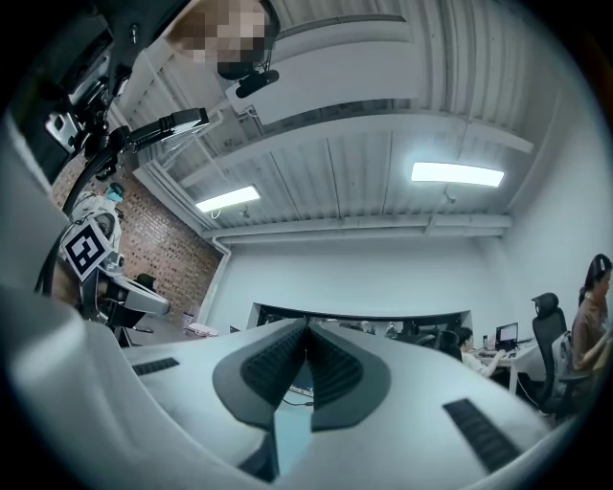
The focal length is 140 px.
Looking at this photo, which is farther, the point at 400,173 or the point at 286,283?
the point at 286,283

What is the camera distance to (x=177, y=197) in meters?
1.821

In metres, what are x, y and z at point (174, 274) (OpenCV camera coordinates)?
(-2.338, 0.553, 2.007)

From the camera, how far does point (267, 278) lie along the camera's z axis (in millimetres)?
2484

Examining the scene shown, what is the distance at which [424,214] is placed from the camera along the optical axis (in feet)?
5.073

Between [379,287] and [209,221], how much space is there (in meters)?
3.102

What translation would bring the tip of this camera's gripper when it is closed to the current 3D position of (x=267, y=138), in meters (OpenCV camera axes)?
(-0.373, -1.081, 1.100)

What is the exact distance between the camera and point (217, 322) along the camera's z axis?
2198mm

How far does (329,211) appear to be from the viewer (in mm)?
2311

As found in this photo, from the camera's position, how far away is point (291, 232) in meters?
2.247

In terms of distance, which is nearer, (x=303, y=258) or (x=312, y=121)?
(x=312, y=121)

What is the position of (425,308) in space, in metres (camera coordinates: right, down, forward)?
(1.632, 0.900, 1.546)

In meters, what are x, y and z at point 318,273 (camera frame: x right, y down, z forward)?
(0.192, 0.490, 2.302)

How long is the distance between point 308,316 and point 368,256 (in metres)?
1.313

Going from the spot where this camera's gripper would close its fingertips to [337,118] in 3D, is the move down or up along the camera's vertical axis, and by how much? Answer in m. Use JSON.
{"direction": "up", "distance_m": 1.160}

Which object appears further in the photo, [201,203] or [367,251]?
[367,251]

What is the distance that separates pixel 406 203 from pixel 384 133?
1104 mm

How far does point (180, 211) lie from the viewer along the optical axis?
210.4 centimetres

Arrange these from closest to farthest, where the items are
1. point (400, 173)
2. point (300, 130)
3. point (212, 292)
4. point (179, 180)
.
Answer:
point (300, 130)
point (400, 173)
point (179, 180)
point (212, 292)

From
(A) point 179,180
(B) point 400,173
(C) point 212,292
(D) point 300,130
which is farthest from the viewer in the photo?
(C) point 212,292

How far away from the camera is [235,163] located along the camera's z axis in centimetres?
144.7

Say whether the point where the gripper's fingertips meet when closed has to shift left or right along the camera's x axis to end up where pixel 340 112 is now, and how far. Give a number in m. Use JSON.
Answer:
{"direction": "right", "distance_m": 0.335}

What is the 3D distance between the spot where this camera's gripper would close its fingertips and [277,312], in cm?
250.3

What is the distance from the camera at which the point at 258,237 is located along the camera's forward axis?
8.040 feet

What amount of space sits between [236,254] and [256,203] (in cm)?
132.7

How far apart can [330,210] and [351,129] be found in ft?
4.300

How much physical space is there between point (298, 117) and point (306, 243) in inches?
76.90
